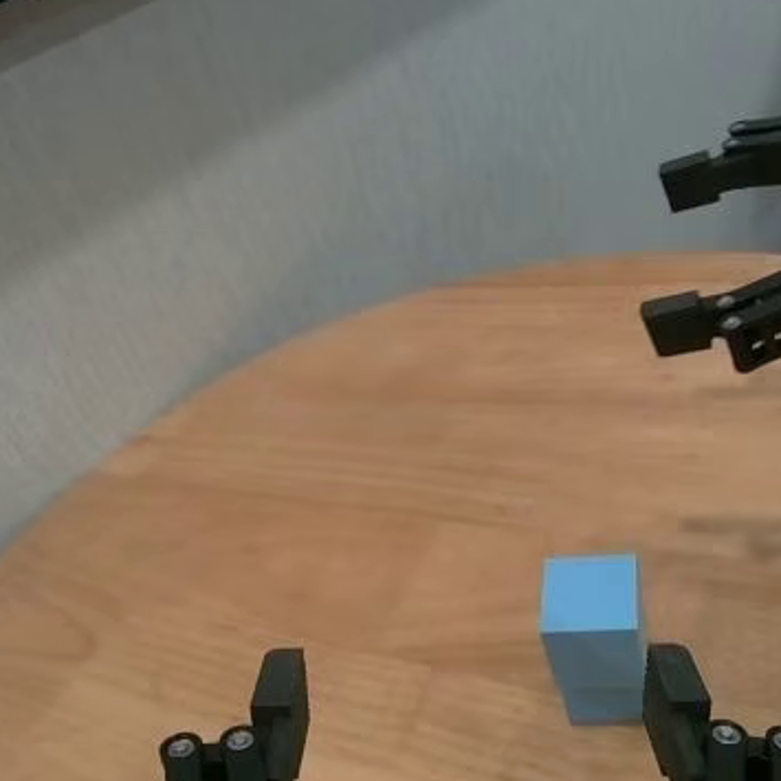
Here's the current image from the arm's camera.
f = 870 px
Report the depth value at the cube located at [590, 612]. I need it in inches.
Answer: 10.4 in
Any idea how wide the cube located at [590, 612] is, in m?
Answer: 0.030 m
